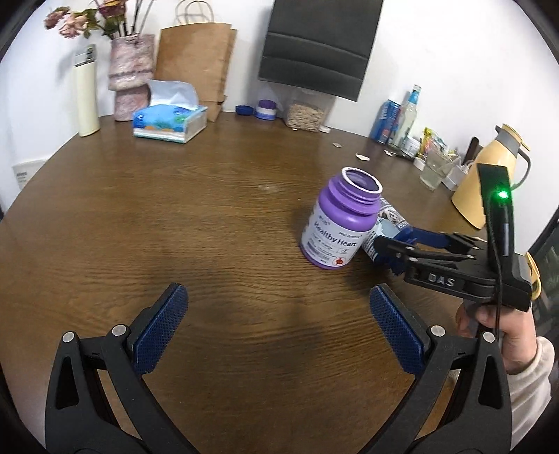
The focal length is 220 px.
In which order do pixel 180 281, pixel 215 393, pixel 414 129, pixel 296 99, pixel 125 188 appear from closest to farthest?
pixel 215 393 < pixel 180 281 < pixel 125 188 < pixel 296 99 < pixel 414 129

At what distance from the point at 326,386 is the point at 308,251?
0.445ft

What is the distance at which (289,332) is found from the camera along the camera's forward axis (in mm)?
167

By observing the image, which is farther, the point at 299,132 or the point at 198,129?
the point at 299,132

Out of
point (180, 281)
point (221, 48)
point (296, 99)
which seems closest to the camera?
point (180, 281)

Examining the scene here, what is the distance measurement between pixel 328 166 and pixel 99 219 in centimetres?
40.0

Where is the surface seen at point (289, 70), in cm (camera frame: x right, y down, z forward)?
(2.5, -35.0, 39.7)

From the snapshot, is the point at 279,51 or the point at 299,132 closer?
the point at 279,51

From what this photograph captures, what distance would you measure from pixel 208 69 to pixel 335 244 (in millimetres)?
482

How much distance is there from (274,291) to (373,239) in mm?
117

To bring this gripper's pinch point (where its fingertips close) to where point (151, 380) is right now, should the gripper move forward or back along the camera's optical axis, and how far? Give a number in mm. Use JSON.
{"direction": "back", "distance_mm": 22}

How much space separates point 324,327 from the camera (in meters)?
0.177

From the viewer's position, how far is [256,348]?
15.2 centimetres

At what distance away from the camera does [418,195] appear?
43.8 cm

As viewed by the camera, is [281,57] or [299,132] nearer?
[281,57]

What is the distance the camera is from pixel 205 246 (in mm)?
212

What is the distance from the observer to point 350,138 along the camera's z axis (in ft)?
1.978

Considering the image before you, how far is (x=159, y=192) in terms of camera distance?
25.3 centimetres

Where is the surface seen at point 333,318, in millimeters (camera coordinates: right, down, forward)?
(53, 88, 185)

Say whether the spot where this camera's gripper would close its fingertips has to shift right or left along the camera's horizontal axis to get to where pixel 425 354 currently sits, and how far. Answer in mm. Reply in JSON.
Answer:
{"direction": "right", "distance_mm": 51}

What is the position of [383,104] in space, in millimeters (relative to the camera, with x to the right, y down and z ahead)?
(364, -413, 592)

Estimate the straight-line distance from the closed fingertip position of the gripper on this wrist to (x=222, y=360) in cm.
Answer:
8.2

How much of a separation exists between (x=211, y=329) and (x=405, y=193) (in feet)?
1.505

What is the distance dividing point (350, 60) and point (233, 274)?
51.2 centimetres

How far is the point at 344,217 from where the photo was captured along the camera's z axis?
0.181 meters

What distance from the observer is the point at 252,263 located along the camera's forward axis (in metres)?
0.212

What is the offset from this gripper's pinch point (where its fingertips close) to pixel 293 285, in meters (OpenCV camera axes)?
(0.015, 0.025, 0.073)
